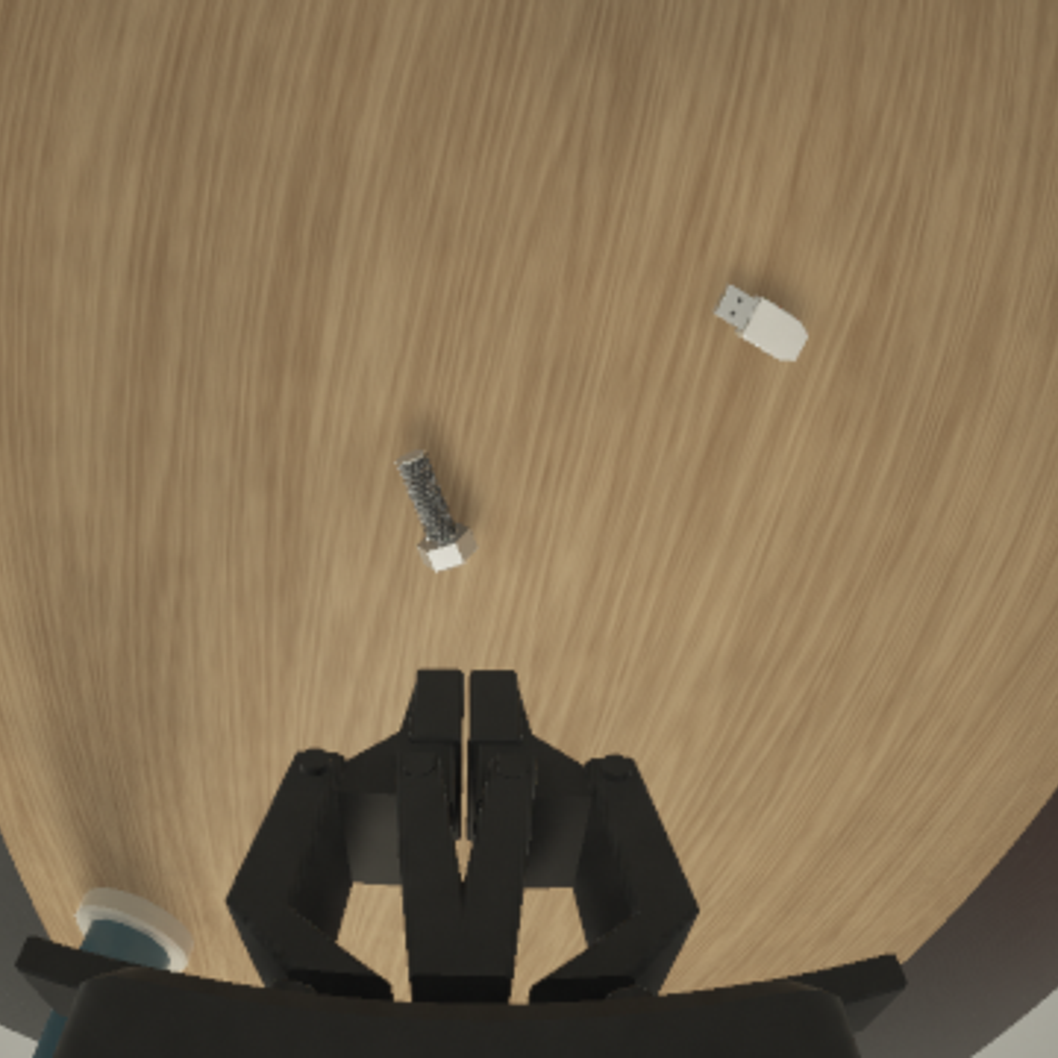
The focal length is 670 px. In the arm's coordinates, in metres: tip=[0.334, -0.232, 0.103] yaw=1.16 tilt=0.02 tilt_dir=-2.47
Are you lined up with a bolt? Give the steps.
Bolt: pixel (436, 518)
Going straight down, the gripper lands at: (478, 472)
Error right in the picture ≈ -0.014 m
Error up in the picture ≈ -0.013 m
Picture right, in the arm's axes = (cos(yaw), sin(yaw)) = (cos(1.16), sin(1.16)) = (0.399, 0.917)
Picture up, in the arm's axes = (-sin(yaw), cos(yaw)) = (-0.917, 0.399)
Move = error right × picture right + error up × picture up = -0.014 × (0.399, 0.917) + (-0.013) × (-0.917, 0.399) = (0.006, -0.018) m
Target = tip + move = (0.334, -0.232) + (0.006, -0.018) = (0.340, -0.250) m
Length of the move = √(0.006² + (-0.018)²) = 0.019 m
Lined up (within 0.02 m)? 0.019 < 0.02, so yes
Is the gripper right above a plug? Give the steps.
Plug: pixel (762, 324)
Going straight down, the gripper lands at: (478, 472)
Error right in the picture ≈ 0.097 m
Error up in the picture ≈ 0.062 m
Picture right, in the arm's axes = (cos(yaw), sin(yaw)) = (cos(1.16), sin(1.16)) = (0.399, 0.917)
Picture up, in the arm's axes = (-sin(yaw), cos(yaw)) = (-0.917, 0.399)
Move = error right × picture right + error up × picture up = 0.097 × (0.399, 0.917) + 0.062 × (-0.917, 0.399) = (-0.018, 0.114) m
Target = tip + move = (0.334, -0.232) + (-0.018, 0.114) = (0.316, -0.118) m
Length of the move = √((-0.018)² + 0.114²) = 0.115 m
Lined up (within 0.02 m)? 0.115 ≥ 0.02, so no
